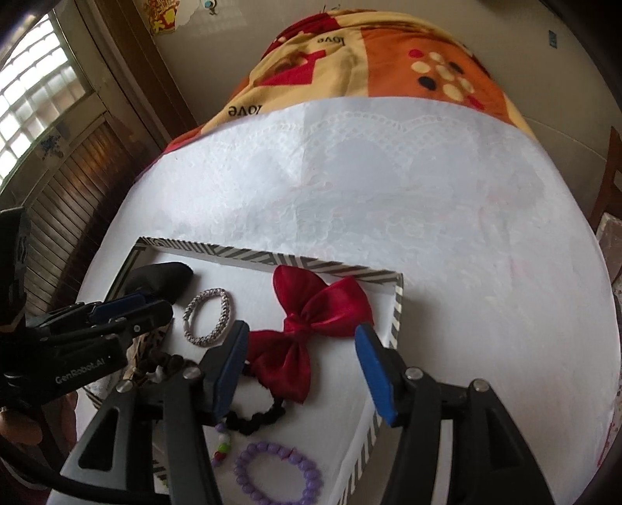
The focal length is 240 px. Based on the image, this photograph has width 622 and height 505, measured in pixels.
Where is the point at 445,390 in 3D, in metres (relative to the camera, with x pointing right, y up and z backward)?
(0.050, -0.050, -0.067)

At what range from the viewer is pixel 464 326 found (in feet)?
0.534

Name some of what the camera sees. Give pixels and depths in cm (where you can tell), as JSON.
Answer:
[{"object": "red bow", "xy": [311, 326], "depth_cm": 17.6}, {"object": "black hair tie", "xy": [252, 420]}, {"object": "purple bead bracelet", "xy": [279, 476]}, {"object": "striped-rim tray", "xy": [247, 255], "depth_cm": 21.5}, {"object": "braided grey-pink bracelet", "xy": [208, 316]}]

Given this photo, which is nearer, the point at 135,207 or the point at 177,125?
the point at 135,207

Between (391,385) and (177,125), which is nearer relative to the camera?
(391,385)

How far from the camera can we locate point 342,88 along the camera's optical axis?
25.9 centimetres

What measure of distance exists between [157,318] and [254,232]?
0.451 ft

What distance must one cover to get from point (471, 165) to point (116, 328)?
0.339 m

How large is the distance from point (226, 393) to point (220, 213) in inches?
9.00

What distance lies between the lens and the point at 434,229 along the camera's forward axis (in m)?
0.207

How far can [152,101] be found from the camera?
0.460 m

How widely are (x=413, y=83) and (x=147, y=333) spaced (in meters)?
0.437

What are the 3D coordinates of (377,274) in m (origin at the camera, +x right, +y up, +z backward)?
(0.050, -0.016, -0.175)

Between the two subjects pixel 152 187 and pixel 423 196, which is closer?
pixel 423 196

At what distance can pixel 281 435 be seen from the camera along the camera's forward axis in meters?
0.143

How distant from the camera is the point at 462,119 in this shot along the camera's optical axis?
0.695ft

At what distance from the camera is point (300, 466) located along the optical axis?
0.400 ft

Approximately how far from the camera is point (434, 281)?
191mm
